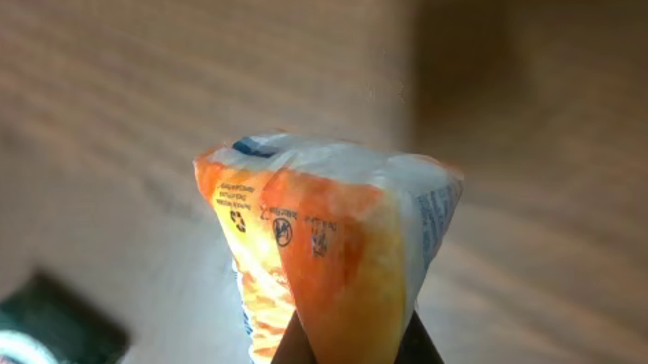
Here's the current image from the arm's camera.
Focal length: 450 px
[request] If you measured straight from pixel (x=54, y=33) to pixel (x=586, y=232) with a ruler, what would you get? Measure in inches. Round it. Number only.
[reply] 10
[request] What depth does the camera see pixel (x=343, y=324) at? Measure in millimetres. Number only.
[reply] 71
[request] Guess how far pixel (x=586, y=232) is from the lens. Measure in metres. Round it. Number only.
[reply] 0.17
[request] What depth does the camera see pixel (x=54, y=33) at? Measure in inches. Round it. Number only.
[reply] 8
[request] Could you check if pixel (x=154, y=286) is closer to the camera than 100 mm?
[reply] No.
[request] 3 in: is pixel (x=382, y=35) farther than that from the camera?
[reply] Yes.
